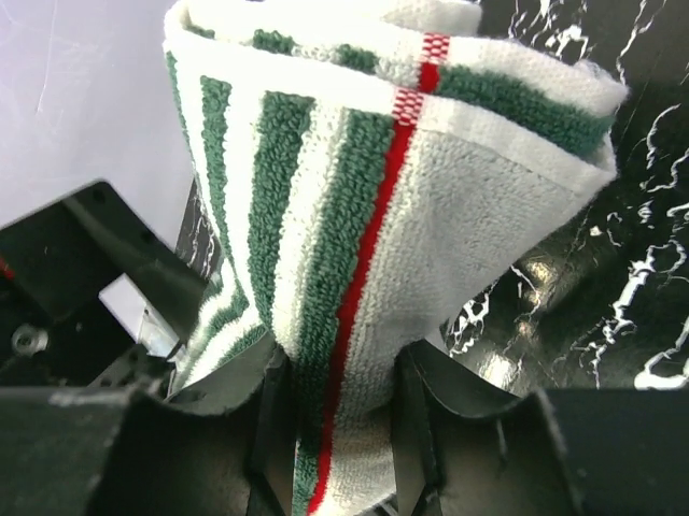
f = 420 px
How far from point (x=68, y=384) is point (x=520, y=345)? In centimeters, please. Roughly 28.8 cm.
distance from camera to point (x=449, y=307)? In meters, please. Close to 0.106 m.
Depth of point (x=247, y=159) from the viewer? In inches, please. It's about 3.6 in away.
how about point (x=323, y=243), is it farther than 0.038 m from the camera Yes.
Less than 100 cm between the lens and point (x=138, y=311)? Yes.
